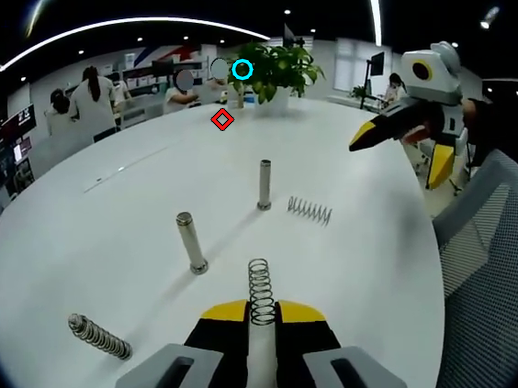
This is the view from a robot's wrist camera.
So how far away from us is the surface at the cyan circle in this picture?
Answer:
The surface at the cyan circle is at a depth of 63.8 cm.
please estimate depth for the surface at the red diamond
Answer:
As far as I can tell, the surface at the red diamond is 71.1 cm from the camera.
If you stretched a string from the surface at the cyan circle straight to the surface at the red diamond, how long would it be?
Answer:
A string stretched from the surface at the cyan circle to the surface at the red diamond would measure 21.5 cm.
